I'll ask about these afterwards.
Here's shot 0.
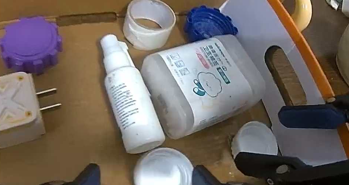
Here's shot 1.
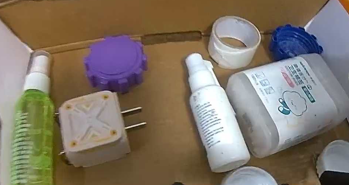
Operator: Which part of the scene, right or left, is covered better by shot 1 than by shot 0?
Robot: left
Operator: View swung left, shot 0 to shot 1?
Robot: yes
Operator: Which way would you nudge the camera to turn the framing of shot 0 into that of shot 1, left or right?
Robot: left
